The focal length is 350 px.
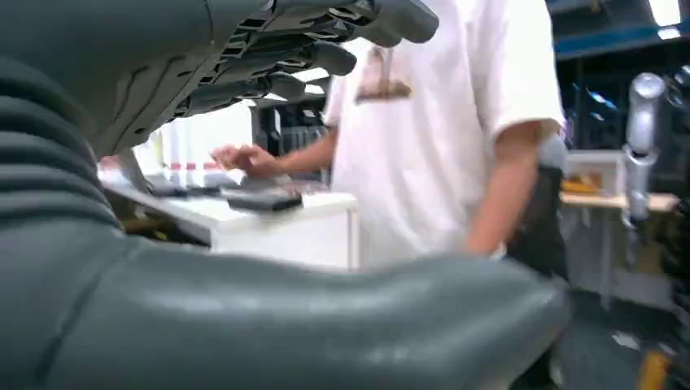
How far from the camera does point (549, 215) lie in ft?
3.436
